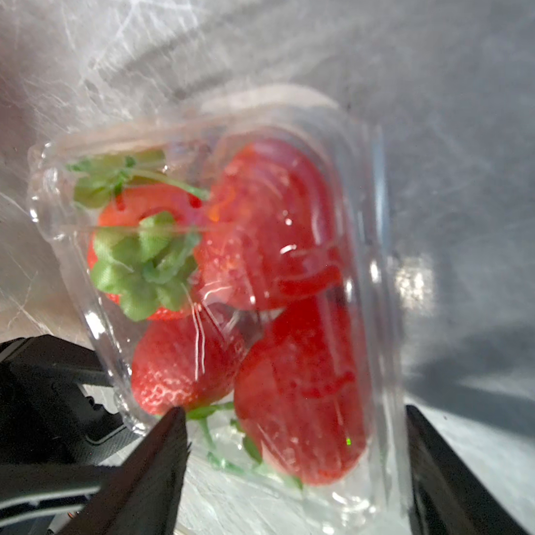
Tell me how to nudge the arm so it's aiming right at the strawberry near [297, 392]. No need to be exact. Tell me briefly.

Just 1 millimeter to the right and 20 millimeters up.

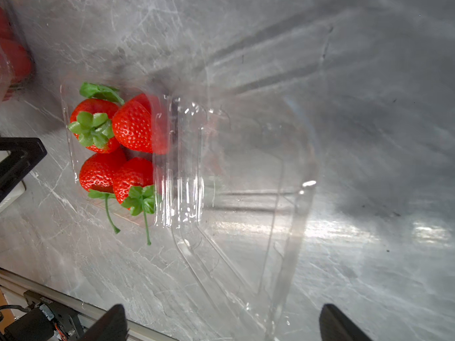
Tell me how to nudge the arm so it's aiming right at the strawberry near [89, 125]. No need to be exact. Tell me briefly.

Just 100 millimeters to the left and 54 millimeters up.

